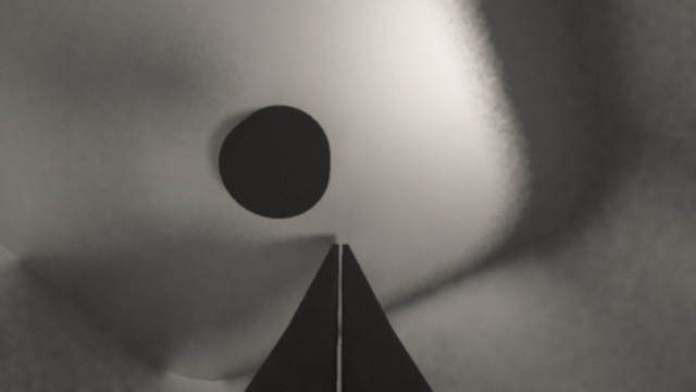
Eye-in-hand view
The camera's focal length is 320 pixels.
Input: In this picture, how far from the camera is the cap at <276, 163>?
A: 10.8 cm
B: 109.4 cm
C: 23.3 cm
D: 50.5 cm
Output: A
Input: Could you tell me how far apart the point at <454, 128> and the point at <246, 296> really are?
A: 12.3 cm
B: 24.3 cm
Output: A
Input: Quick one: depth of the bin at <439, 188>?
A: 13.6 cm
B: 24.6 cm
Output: A
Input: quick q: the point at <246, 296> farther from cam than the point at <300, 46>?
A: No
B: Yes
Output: B
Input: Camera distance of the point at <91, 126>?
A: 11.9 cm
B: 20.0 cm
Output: A
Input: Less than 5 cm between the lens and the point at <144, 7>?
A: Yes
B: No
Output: B
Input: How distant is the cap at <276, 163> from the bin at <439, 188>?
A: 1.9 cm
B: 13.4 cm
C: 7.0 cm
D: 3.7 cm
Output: C
